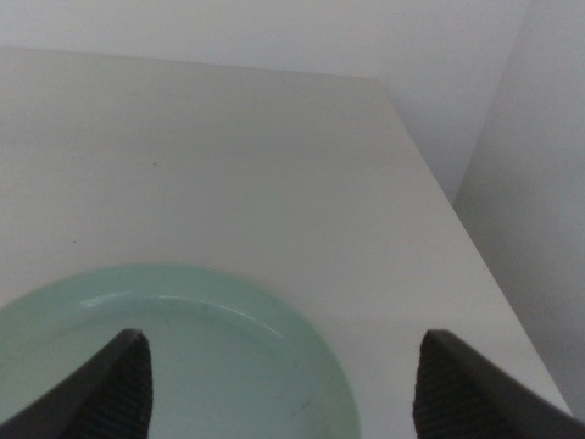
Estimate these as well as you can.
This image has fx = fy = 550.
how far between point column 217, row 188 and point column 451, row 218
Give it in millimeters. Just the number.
176
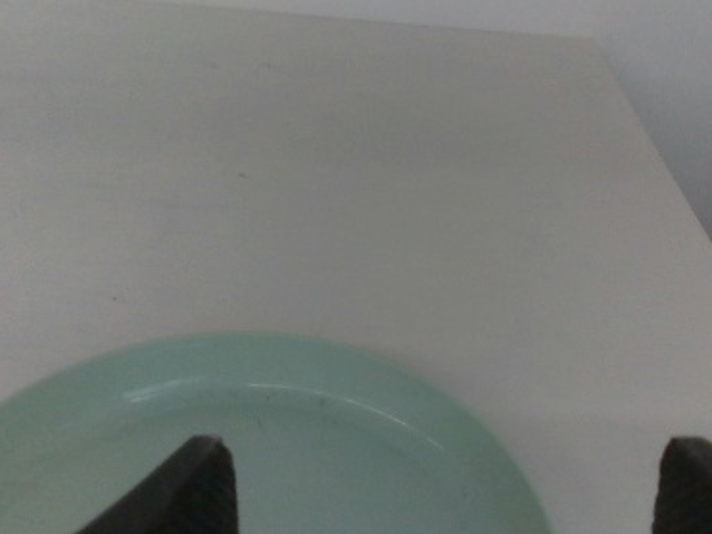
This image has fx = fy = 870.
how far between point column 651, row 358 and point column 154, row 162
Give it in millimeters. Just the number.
254
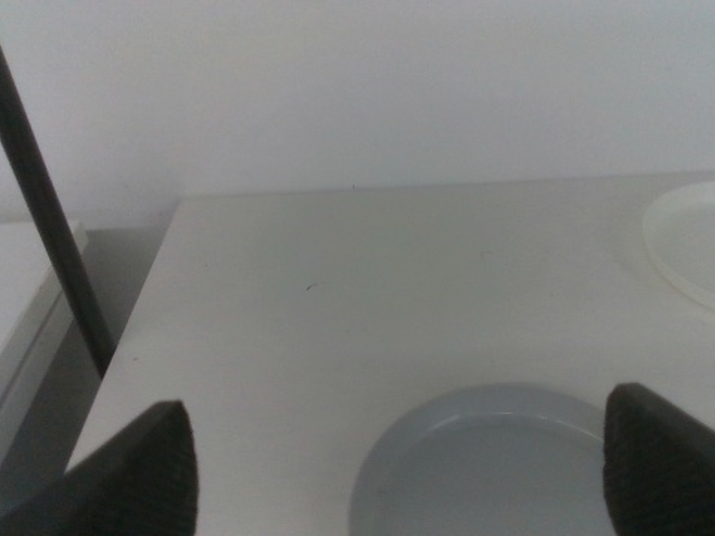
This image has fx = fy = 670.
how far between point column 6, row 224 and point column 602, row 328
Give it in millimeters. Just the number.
540
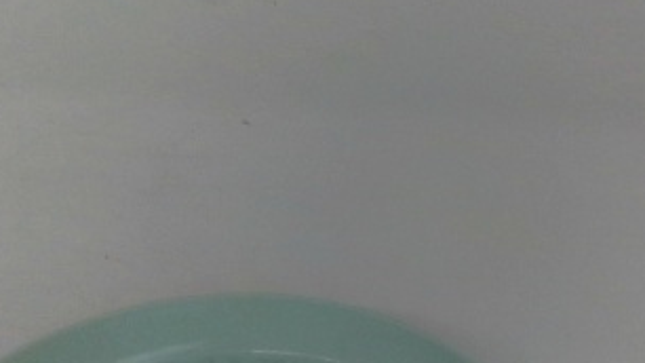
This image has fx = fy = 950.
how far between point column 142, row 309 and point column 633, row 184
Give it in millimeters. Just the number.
225
